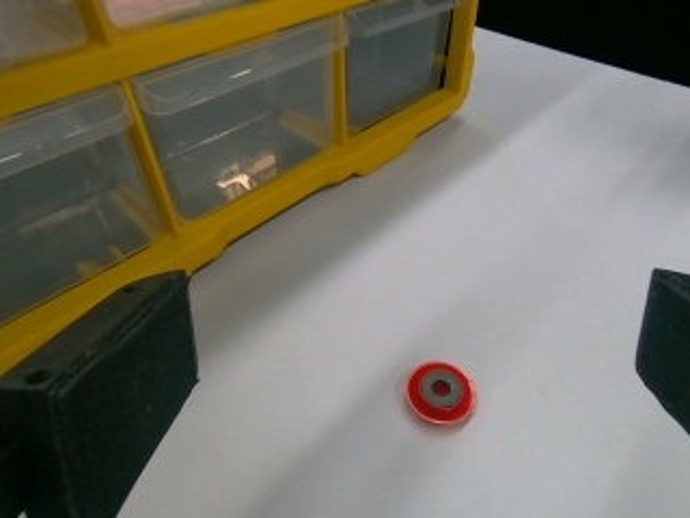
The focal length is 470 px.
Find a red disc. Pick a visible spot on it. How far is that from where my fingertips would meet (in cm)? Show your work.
Where the fingertips would meet: at (406, 290), depth ≈ 11.4 cm
Red disc: at (440, 389), depth ≈ 19.9 cm
Forward = object depth - fingertip depth = 19.9 - 11.4 = 8.5 cm
Right of the fingertips ≈ 2.2 cm
Down from the fingertips ≈ 4.8 cm
Straight-line distance = √(forward² + right² + down²) = √(8.5² + 2.2² + 4.8²) = 10.0 cm
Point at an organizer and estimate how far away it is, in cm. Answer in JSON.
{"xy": [130, 124], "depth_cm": 18.5}
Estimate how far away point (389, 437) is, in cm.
19.0
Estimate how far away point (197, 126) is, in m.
0.221
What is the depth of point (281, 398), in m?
0.202
